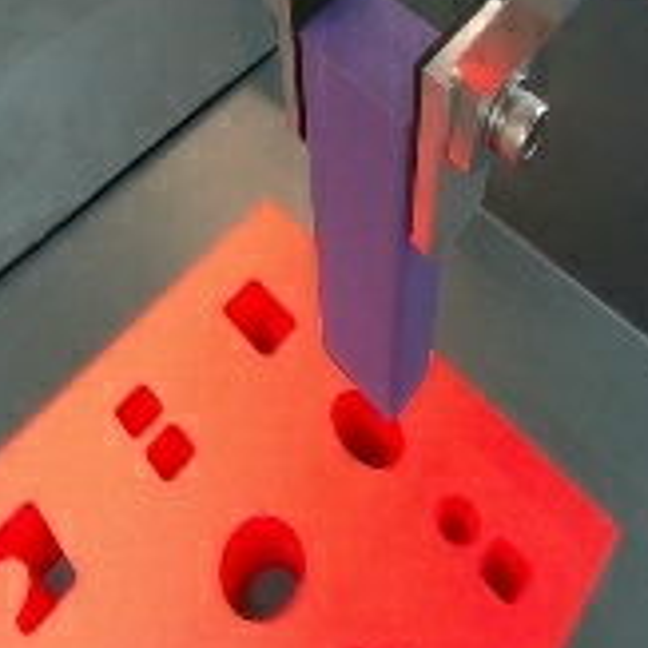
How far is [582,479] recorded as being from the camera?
0.335m

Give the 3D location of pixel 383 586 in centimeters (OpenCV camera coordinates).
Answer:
(2.5, 8.3, 26.4)

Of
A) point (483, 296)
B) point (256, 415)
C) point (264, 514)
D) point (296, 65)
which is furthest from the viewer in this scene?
point (483, 296)

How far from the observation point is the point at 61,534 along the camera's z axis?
0.910ft

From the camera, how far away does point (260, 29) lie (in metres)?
0.495

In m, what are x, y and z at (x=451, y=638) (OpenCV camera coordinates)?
(0.052, 0.095, 0.253)

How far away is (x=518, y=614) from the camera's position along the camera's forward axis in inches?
10.10

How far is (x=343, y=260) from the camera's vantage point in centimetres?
16.4

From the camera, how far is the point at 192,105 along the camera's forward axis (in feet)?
1.529

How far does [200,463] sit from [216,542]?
0.030 meters

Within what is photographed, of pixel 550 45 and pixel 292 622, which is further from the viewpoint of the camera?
pixel 550 45

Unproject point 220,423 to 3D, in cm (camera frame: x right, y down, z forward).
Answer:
(-4.9, 3.5, 29.9)

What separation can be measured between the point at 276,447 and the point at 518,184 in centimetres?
21.3

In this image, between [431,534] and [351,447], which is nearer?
[431,534]

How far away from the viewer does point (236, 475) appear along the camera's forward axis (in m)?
0.287

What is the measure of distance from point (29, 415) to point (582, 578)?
29.7 centimetres

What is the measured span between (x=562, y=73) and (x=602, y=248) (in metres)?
0.084

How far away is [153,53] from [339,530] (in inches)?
12.22

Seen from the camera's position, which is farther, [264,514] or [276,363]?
[276,363]

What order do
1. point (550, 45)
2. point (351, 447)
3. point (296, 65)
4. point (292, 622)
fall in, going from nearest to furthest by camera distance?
1. point (296, 65)
2. point (292, 622)
3. point (351, 447)
4. point (550, 45)

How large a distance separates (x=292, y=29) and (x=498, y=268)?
298 millimetres

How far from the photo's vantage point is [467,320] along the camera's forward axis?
15.10 inches

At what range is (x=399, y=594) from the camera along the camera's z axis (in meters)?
0.262
